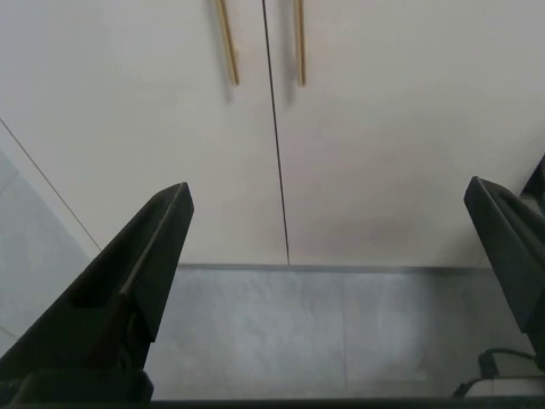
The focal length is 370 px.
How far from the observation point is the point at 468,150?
54.8 cm

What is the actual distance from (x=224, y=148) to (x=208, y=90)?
4.05 inches

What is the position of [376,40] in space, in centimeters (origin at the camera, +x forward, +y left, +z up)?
(43.0, -12.4, 19.5)

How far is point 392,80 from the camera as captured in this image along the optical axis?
0.47 m

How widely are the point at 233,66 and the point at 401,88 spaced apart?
0.22 meters

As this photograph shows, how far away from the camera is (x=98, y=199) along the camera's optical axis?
0.69 metres

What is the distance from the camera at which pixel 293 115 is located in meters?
0.52

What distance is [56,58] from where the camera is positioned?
0.48 metres

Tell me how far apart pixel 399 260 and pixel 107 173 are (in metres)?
0.61

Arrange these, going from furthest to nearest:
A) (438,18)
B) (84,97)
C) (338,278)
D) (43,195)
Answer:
(338,278)
(43,195)
(84,97)
(438,18)

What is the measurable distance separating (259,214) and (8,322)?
0.46 meters

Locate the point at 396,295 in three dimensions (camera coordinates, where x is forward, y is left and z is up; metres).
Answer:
(0.887, -0.310, -0.228)

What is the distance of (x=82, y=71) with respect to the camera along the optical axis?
0.49 meters

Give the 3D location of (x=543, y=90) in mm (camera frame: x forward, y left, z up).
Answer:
(461, -364, 154)

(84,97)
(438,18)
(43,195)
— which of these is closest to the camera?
(438,18)

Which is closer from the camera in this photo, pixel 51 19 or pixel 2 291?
pixel 51 19

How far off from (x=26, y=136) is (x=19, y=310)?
30.3 cm

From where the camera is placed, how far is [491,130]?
517mm

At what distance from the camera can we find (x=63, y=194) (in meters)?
0.69

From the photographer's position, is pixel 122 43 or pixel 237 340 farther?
pixel 237 340

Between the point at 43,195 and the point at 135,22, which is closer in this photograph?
the point at 135,22

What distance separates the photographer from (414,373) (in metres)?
0.77

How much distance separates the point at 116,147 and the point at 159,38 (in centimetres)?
20.9
